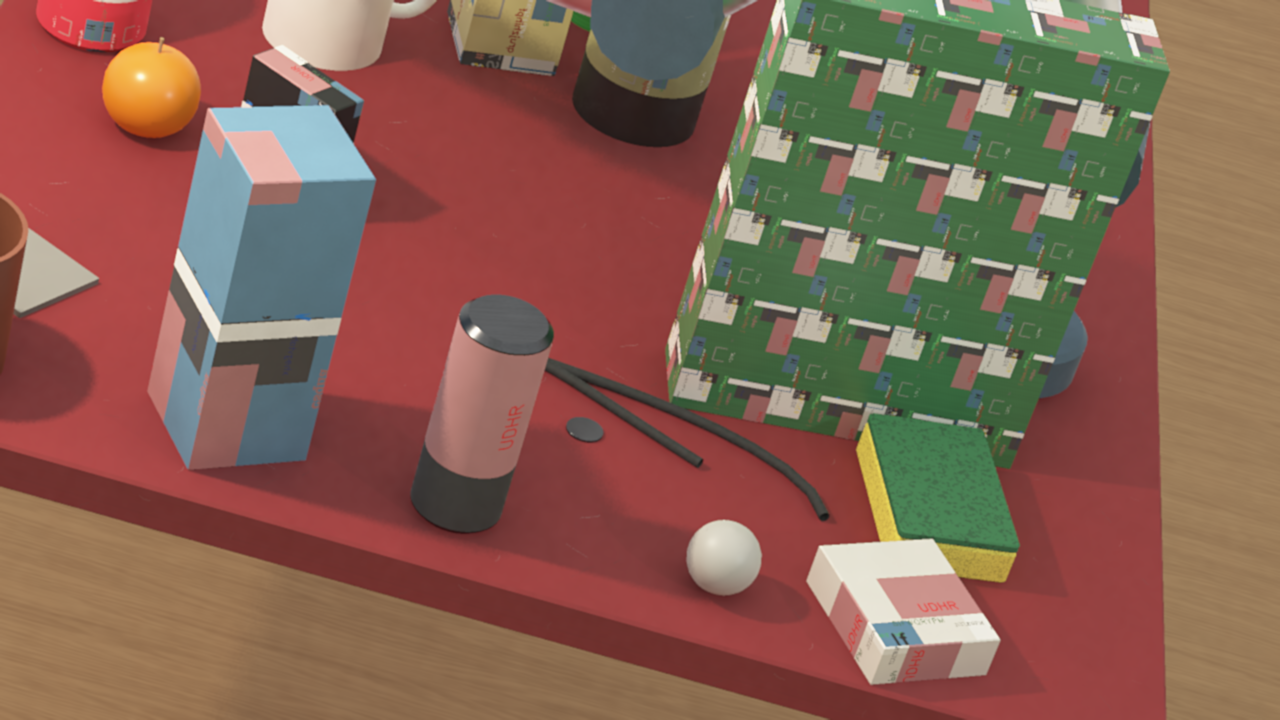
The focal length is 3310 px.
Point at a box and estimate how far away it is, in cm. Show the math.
Position in the image: (902, 611)
Opposite edges: (861, 543), (945, 677)
Size in pixels = sqrt((945 - 861)^2 + (677 - 543)^2) = 158 px
True size: about 9.4 cm
Distance = focal length * true size / size in pixels = 3310 * 9.4 / 158 = 196.9 cm
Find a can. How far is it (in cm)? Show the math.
Position in the image: (481, 413)
Opposite edges: (448, 530), (514, 297)
Size in pixels = sqrt((514 - 448)^2 + (530 - 297)^2) = 242 px
True size: about 13.9 cm
Distance = focal length * true size / size in pixels = 3310 * 13.9 / 242 = 190.1 cm
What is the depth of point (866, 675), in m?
1.845
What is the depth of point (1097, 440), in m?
2.102
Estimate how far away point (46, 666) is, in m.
2.839
